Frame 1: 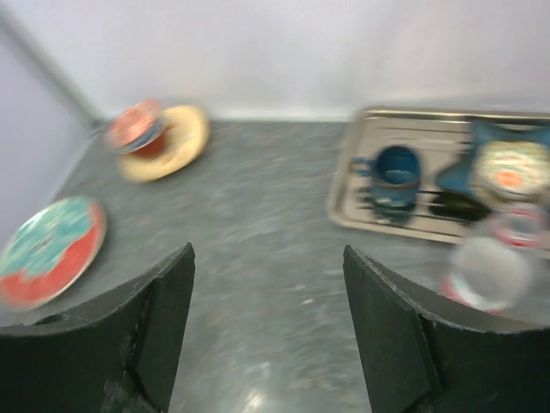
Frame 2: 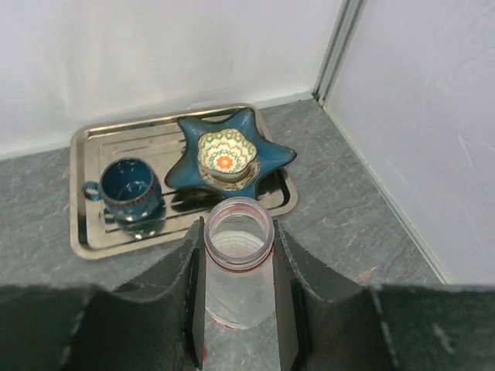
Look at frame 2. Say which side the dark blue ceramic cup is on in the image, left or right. left
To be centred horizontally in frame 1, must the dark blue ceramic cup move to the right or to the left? left
